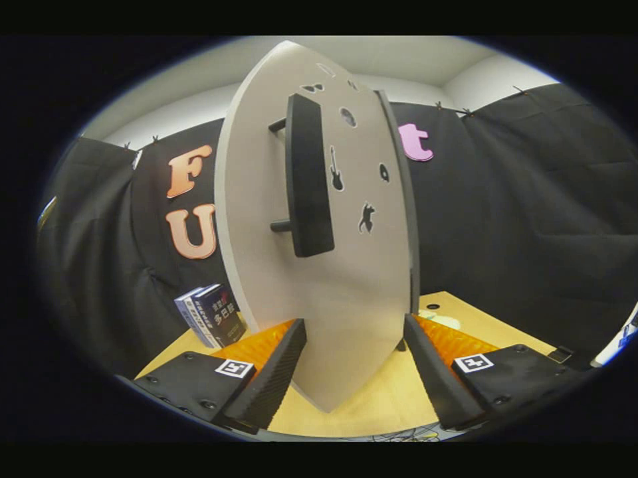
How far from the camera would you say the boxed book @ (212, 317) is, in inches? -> The camera is 23.2 in from the boxed book @ (212, 317).
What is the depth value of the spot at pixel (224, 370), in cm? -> That's 7.1 cm.
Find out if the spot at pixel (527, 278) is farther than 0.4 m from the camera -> yes
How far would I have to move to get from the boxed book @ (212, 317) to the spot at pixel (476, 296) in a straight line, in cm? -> I'd say 124.0 cm.
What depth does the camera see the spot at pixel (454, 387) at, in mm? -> I'd estimate 52 mm.
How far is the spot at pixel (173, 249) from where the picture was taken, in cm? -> About 94.2 cm from the camera.
